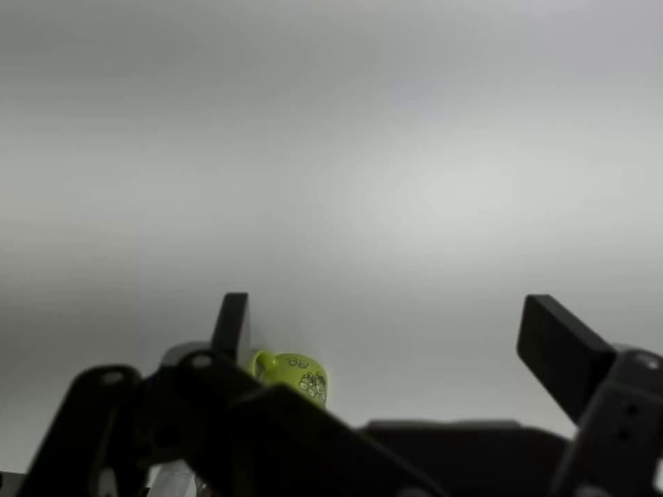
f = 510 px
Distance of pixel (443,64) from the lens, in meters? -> The depth is 0.455 meters.
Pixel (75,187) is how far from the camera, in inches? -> Depth: 20.9 inches.
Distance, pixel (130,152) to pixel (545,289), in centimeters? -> Around 45.7 centimeters, point to point.
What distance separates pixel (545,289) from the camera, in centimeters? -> Close to 55.4 centimeters.
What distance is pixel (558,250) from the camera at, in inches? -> Estimated at 20.9 inches.
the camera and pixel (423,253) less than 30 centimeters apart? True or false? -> false
